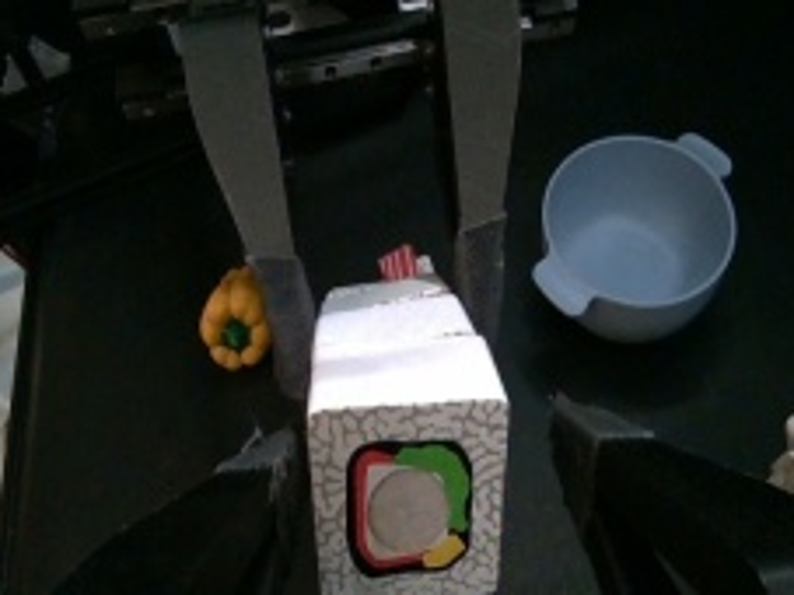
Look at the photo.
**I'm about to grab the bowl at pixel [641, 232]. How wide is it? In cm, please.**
About 11.0 cm.

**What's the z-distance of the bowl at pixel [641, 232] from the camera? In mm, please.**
Estimated at 384 mm.

